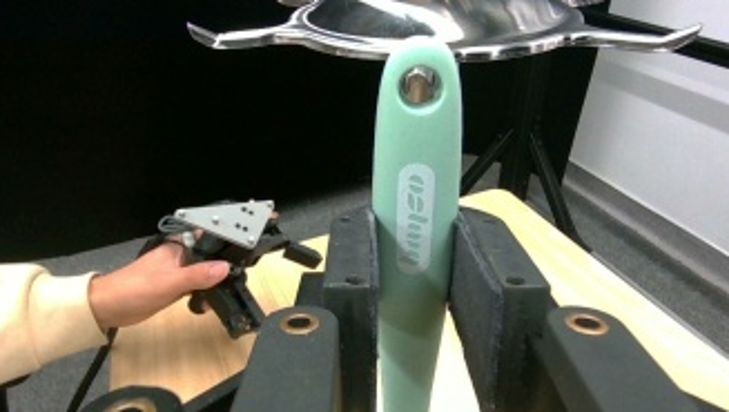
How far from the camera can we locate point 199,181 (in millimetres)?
1538

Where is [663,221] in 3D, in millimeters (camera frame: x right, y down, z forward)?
(1000, 52, 1595)

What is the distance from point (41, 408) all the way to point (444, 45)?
58.81 inches

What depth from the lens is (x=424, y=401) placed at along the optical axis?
14.1 cm

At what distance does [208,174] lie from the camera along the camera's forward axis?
1.54m

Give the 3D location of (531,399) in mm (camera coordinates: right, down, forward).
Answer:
(27, 31, 77)

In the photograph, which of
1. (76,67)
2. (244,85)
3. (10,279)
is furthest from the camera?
(244,85)

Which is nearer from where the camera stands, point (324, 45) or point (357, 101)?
point (324, 45)

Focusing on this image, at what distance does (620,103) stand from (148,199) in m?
1.58

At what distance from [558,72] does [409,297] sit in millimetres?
1702

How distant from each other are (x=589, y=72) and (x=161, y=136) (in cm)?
137.5

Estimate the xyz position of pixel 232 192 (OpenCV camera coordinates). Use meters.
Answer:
(-0.431, -0.044, 1.602)

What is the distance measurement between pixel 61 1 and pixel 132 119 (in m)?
0.32

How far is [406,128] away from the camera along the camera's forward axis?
0.09 metres

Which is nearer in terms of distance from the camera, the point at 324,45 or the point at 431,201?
the point at 431,201

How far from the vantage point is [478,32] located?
11.6cm

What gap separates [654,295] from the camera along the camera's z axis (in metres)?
1.43

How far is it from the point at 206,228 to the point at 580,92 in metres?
1.56

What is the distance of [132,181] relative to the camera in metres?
1.45

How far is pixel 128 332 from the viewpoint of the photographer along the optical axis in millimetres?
558

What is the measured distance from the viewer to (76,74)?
125.2cm

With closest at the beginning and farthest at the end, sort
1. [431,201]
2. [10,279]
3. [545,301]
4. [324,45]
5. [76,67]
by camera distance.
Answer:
[545,301], [431,201], [324,45], [10,279], [76,67]
